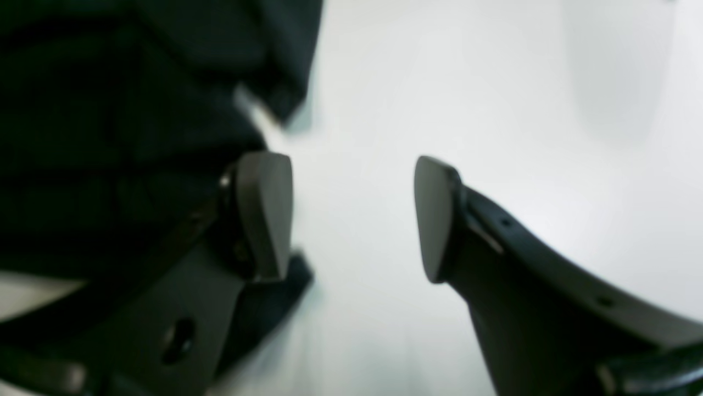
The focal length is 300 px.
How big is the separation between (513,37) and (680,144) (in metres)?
0.167

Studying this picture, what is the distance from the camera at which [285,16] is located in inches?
8.87

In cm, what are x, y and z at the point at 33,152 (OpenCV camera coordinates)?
(-19.8, -2.9, 18.3)

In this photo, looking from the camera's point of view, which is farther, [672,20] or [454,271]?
[672,20]

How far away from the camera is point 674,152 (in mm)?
246

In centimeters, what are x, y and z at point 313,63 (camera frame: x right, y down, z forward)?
(-3.0, -10.4, 23.1)

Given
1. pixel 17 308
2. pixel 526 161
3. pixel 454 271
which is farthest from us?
pixel 526 161

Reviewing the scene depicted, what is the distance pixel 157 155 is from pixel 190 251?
0.489 ft

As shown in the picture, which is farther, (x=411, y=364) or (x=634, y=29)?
(x=634, y=29)

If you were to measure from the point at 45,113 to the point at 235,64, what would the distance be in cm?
12.5

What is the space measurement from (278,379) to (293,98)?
178 millimetres

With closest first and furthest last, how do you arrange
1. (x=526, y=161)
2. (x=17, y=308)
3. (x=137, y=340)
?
(x=137, y=340)
(x=17, y=308)
(x=526, y=161)

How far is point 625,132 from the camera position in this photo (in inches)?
9.70

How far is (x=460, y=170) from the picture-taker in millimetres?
216

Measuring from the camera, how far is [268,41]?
21.7 cm

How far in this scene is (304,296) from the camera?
176 millimetres

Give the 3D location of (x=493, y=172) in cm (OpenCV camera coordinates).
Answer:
(10.3, -1.9, 21.9)

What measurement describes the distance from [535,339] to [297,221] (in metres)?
0.149

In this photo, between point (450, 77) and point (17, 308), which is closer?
point (17, 308)

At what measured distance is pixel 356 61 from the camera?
0.236 meters

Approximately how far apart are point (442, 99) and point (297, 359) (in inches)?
8.11

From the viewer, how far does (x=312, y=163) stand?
205 mm

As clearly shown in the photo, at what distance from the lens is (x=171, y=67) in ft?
0.672
